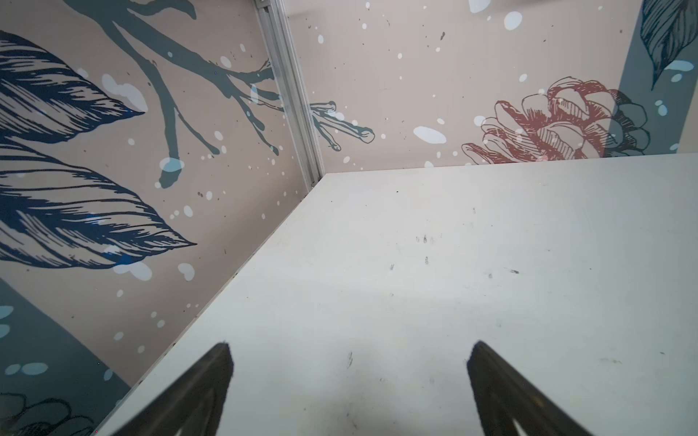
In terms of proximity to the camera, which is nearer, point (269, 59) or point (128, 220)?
point (128, 220)

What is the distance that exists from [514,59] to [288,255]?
464 mm

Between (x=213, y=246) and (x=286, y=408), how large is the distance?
261 mm

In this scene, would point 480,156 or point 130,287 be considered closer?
point 130,287

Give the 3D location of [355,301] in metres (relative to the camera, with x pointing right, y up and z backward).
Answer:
(0.008, -0.086, -0.253)

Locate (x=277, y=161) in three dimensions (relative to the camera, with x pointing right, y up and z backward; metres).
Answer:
(-0.145, 0.099, -0.506)

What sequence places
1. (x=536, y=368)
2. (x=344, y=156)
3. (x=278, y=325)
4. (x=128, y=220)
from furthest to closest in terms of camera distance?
(x=344, y=156)
(x=128, y=220)
(x=278, y=325)
(x=536, y=368)

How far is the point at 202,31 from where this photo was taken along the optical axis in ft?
1.164

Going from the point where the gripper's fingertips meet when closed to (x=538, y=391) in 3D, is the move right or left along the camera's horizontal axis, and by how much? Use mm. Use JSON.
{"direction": "right", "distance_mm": 54}

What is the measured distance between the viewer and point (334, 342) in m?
0.221

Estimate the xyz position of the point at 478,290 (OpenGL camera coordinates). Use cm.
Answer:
(12.5, -7.0, -23.5)

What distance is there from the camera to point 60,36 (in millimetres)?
227

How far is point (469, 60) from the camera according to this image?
0.421 meters

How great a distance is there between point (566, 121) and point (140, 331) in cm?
68.3

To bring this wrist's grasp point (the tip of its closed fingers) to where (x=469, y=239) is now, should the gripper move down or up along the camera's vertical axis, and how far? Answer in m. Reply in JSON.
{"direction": "up", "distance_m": 0.021}

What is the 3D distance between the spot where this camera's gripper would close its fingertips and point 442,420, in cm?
11.9

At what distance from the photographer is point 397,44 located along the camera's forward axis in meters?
0.443

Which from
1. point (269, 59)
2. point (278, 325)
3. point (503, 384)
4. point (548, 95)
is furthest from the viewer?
point (269, 59)

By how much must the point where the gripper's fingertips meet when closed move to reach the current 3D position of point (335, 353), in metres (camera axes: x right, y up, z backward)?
(-0.010, -0.063, -0.118)

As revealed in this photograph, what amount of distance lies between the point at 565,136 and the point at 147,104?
0.630m

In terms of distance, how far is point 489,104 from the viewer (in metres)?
0.441

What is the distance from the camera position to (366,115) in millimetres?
517

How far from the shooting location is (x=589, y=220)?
0.918 feet

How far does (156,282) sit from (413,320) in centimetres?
30.4

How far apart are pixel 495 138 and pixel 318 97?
362 mm

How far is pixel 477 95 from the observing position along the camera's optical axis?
1.444 feet

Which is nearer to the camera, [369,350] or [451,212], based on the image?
[369,350]
